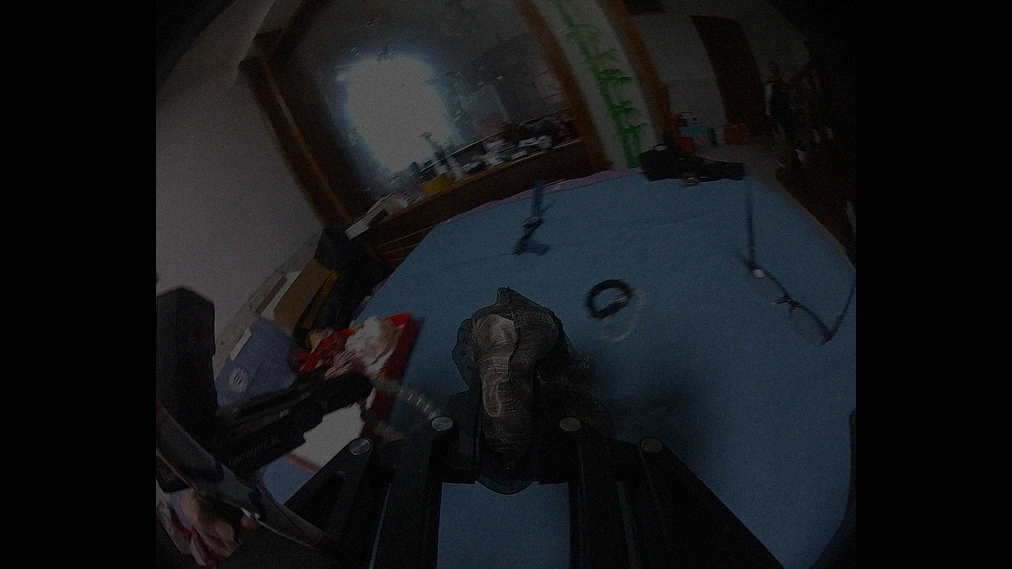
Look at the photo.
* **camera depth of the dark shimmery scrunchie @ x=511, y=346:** 10.3 cm.
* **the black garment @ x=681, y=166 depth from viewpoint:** 42.1 cm.
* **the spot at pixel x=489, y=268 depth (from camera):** 46.3 cm.
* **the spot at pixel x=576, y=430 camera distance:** 7.4 cm.
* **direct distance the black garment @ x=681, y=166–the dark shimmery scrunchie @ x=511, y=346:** 58.3 cm.
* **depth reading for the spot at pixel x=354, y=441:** 6.4 cm.
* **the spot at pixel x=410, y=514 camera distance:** 4.3 cm.
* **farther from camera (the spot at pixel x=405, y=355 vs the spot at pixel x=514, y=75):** The spot at pixel x=514, y=75.
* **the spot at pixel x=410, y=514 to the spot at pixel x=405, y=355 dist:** 33.9 cm.
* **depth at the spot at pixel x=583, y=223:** 45.2 cm.
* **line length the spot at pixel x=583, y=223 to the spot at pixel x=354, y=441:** 47.0 cm.
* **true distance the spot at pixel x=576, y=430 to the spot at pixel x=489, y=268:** 40.3 cm.
